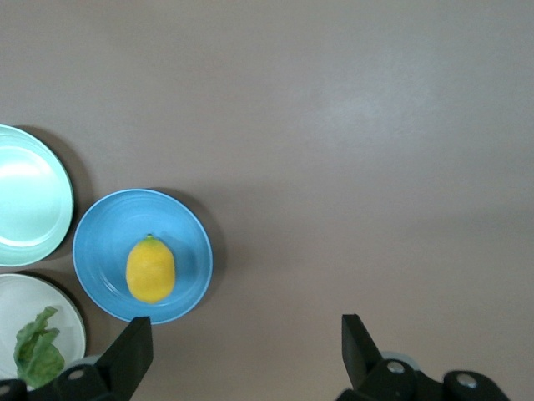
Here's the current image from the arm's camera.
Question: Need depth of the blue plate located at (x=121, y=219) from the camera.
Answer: 46.1 cm

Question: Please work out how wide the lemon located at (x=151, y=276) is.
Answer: 6.1 cm

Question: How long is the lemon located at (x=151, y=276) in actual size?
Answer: 8.9 cm

